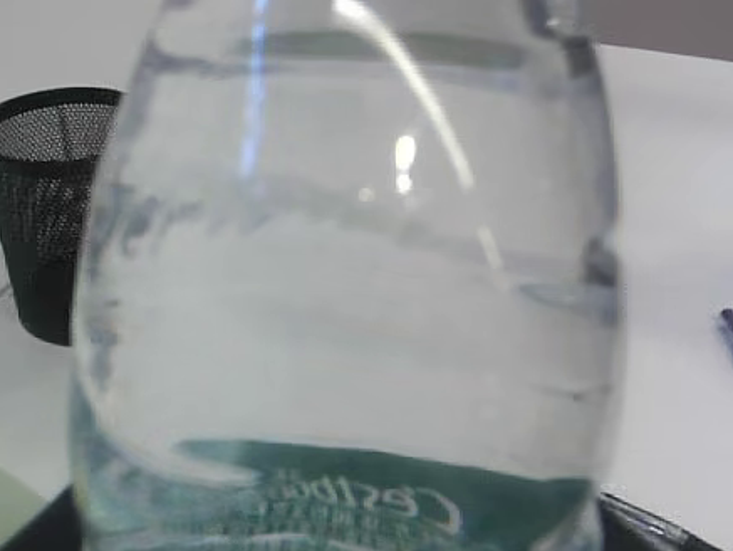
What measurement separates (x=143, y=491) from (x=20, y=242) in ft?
1.025

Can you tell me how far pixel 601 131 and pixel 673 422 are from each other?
10.41 inches

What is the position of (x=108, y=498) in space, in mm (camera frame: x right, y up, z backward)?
(-30, -26, -93)

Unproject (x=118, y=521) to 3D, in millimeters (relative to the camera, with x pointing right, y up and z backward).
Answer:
(-28, -27, -91)

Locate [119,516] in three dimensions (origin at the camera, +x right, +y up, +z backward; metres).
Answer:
(-0.028, -0.027, -0.092)

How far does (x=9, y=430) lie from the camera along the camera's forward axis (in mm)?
361

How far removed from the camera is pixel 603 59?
2.524 ft

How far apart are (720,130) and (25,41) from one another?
0.608 meters

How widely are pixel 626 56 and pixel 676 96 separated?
94 millimetres

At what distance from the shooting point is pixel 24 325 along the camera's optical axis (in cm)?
41.3

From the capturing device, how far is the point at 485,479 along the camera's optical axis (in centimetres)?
11.3

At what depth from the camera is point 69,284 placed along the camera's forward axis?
1.273 ft

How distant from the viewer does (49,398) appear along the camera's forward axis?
378 mm

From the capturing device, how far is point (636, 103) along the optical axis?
2.281ft

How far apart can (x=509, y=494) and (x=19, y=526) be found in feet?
0.880

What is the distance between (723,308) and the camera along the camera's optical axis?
47.0cm

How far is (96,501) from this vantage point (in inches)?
3.64
